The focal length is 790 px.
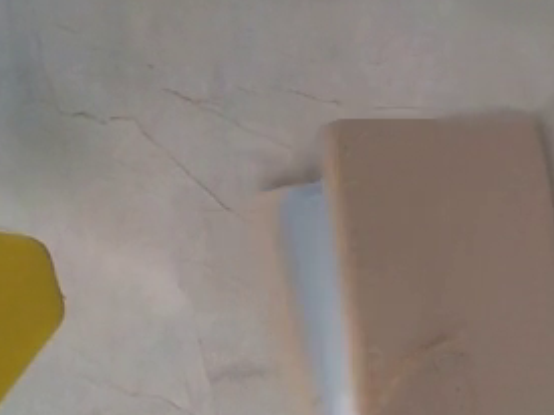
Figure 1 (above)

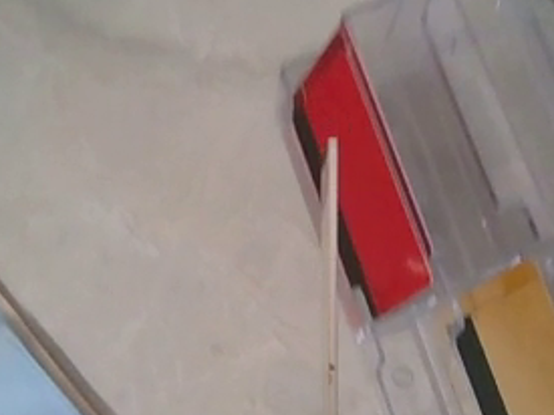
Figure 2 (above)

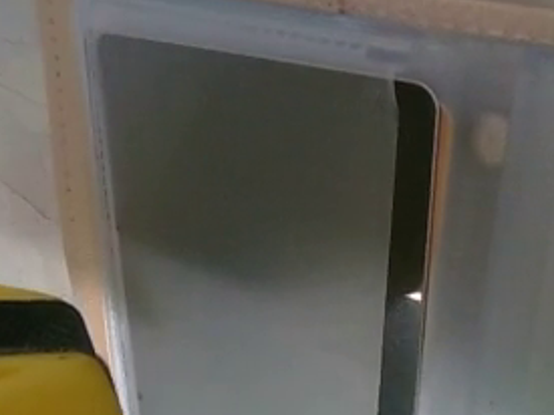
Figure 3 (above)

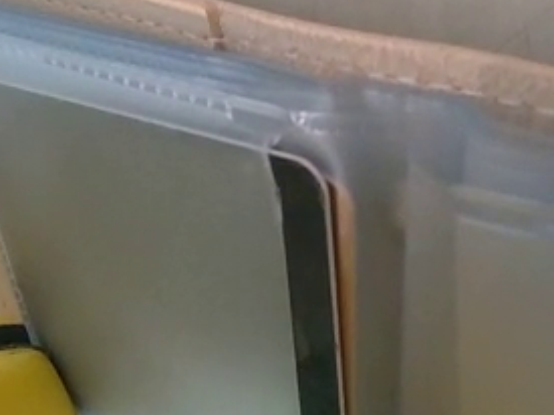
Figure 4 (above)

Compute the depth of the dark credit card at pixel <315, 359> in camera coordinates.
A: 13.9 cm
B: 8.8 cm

B

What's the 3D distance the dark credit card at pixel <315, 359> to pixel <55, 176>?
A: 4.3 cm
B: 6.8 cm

A

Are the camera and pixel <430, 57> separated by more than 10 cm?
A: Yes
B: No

B

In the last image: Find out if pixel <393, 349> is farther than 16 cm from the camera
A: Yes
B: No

B

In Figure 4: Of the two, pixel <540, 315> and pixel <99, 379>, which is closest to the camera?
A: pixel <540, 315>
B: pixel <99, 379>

A

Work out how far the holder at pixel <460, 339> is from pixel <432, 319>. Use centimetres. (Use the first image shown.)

0.9 cm.

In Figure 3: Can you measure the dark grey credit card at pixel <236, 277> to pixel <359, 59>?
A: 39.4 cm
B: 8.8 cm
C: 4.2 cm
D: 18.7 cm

C

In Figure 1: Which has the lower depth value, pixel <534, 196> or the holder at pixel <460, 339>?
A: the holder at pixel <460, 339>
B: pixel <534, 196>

A

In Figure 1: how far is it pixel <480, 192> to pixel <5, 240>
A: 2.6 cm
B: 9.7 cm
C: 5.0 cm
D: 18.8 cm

B

